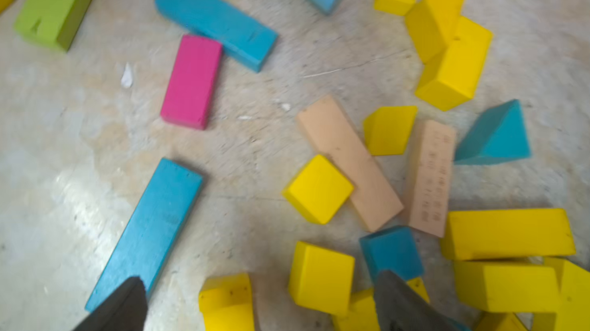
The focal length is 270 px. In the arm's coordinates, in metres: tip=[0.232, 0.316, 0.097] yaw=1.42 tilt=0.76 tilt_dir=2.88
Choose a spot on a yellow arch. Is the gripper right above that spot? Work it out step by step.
Yellow arch: pixel (230, 323)
Going straight down, the gripper lands at: (243, 266)
Offset right in the image ≈ -0.008 m
Offset up in the image ≈ -0.027 m
Image right, in the arm's axes = (cos(yaw), sin(yaw)) = (cos(1.42), sin(1.42)) = (0.150, 0.989)
Image up, in the arm's axes = (-sin(yaw), cos(yaw)) = (-0.989, 0.150)
Move = offset right · image right + offset up · image up = -0.008 · (0.150, 0.989) + (-0.027) · (-0.989, 0.150) = (0.026, -0.012) m
Goal = tip + move = (0.232, 0.316) + (0.026, -0.012) = (0.258, 0.304) m
Length of the move = √(0.026² + (-0.012)²) = 0.029 m
Lined up (within 0.02 m)? 0.029 ≥ 0.02, so no
